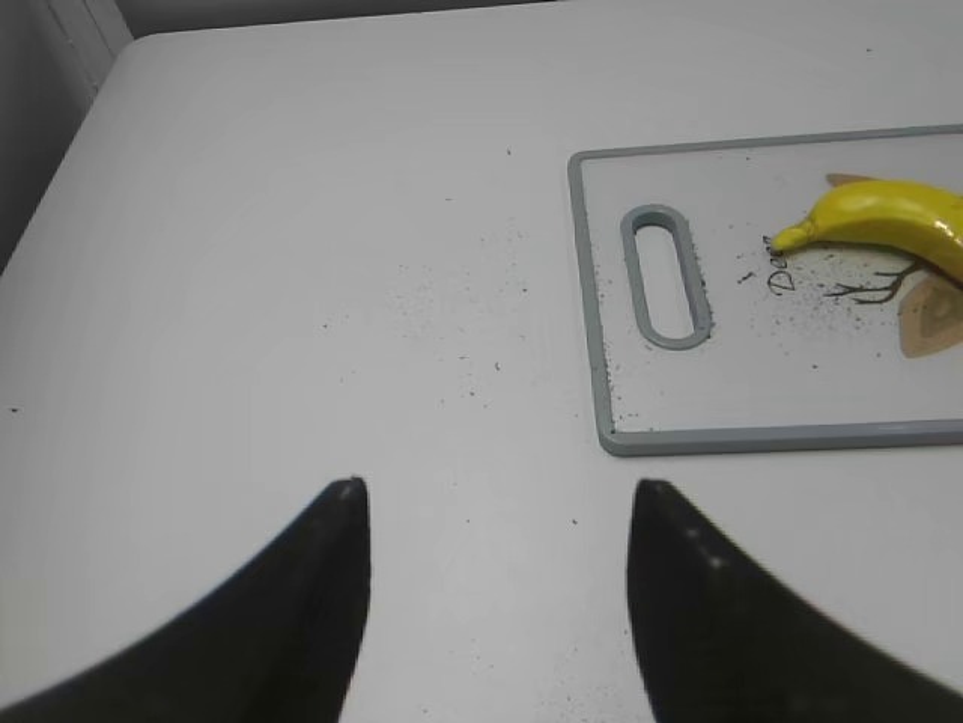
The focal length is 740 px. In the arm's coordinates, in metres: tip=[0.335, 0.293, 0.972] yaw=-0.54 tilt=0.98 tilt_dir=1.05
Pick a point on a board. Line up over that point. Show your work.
Board: at (753, 392)
Going straight down, the gripper lands: below the image
Error right in the image: about 0.125 m
Error up in the image: about 0.154 m
Image right, in the arm's axes = (cos(yaw), sin(yaw)) = (cos(-0.54), sin(-0.54)) = (0.858, -0.514)
Image up, in the arm's axes = (-sin(yaw), cos(yaw)) = (0.514, 0.858)
Move = error right * image right + error up * image up = 0.125 * (0.858, -0.514) + 0.154 * (0.514, 0.858) = (0.186, 0.068) m
Target = tip + move = (0.335, 0.293) + (0.186, 0.068) = (0.521, 0.361) m
Distance to move = sqrt(0.186^2 + 0.068^2) = 0.198 m
Lined up to begin with (within 0.02 m)? 0.198 >= 0.02, so no
